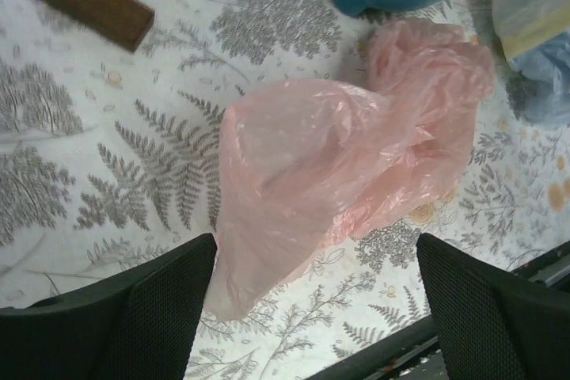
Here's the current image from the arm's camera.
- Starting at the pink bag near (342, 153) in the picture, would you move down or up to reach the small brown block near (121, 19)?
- Up.
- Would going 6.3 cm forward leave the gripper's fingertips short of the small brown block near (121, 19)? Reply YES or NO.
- YES.
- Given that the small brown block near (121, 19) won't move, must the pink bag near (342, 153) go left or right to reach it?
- Left.
